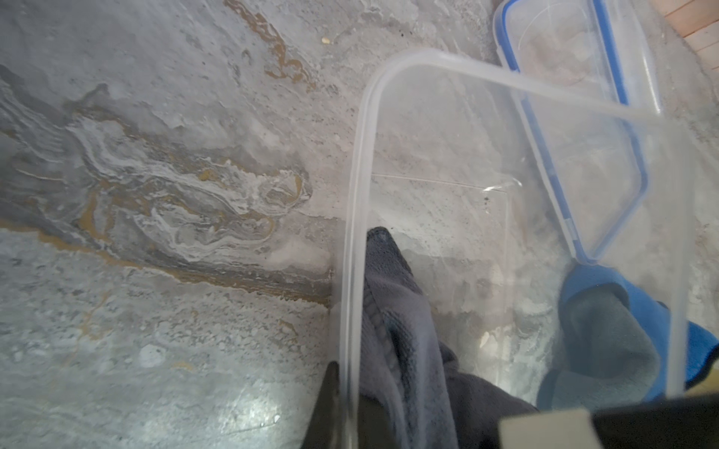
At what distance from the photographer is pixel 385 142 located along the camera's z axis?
0.16 metres

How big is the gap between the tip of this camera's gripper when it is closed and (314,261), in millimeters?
64

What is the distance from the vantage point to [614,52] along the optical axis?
26.5cm

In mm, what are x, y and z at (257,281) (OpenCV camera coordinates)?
(-51, 26, 134)

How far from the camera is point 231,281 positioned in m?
0.13

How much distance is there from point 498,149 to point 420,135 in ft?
0.25

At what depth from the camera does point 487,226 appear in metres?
0.20

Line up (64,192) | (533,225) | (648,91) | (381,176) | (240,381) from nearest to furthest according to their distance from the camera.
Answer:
1. (64,192)
2. (240,381)
3. (381,176)
4. (533,225)
5. (648,91)

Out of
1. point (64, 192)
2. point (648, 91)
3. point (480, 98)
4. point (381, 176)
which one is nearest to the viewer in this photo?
point (64, 192)

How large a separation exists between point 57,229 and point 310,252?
0.11 metres

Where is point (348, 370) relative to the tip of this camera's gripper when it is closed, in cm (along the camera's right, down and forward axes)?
(-0.2, -0.7, -1.3)

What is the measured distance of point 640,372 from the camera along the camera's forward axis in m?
0.19

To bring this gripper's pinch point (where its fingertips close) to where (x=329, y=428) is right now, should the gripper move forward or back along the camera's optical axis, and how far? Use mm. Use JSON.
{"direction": "back", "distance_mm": 33}

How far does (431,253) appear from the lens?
0.18 metres

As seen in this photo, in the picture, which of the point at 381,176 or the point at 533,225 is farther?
the point at 533,225

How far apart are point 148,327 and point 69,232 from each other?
1.96 inches

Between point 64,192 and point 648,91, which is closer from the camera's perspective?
point 64,192

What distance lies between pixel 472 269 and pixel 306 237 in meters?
0.13

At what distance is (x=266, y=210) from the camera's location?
0.14m

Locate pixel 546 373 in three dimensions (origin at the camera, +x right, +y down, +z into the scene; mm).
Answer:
(176, 122, 228)

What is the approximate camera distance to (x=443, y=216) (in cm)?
18.1

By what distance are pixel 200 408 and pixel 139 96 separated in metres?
0.14

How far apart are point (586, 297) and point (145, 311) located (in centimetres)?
32.6

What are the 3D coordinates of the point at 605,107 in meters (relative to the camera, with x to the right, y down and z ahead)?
(0.262, -0.119, 0.260)

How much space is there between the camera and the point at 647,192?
0.30m

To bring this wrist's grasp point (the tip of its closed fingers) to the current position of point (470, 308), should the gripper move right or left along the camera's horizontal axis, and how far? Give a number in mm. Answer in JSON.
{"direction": "right", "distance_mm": 89}
